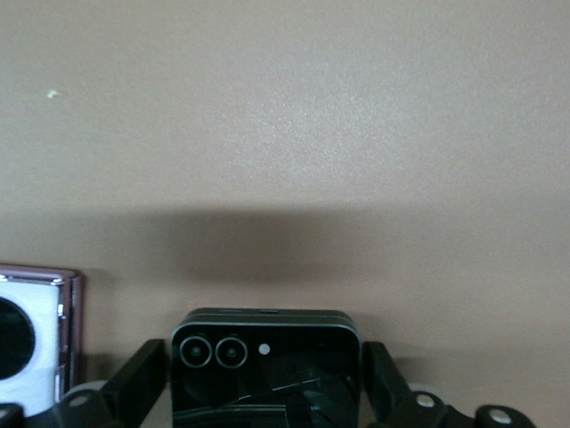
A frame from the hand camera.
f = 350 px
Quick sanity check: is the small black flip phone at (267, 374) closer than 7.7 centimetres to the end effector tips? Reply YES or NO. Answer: YES
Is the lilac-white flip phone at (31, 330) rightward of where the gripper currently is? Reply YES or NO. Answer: NO
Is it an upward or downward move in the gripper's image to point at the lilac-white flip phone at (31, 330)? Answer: up
